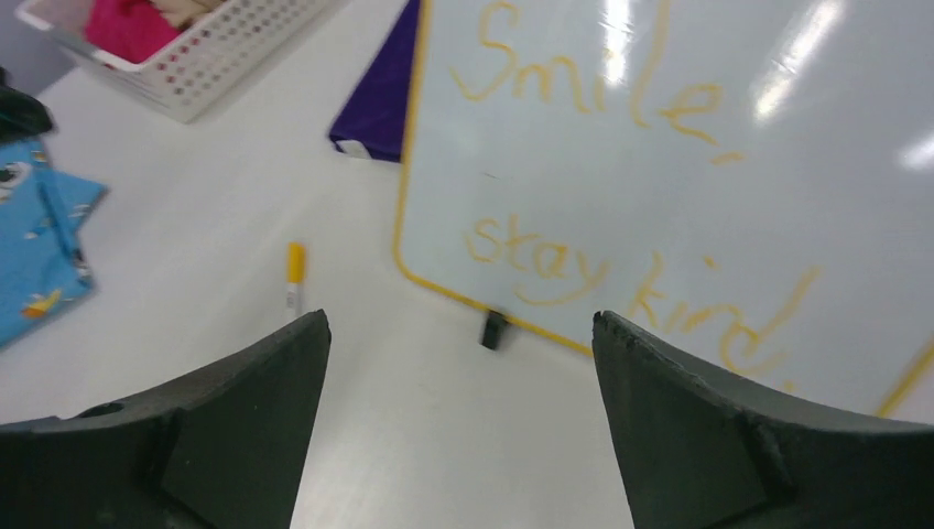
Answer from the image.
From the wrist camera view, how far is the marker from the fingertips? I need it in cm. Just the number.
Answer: 32.6
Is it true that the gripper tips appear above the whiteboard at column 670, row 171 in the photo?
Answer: no
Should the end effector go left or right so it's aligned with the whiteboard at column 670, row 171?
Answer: right
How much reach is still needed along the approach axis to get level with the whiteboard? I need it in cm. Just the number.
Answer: 14.2
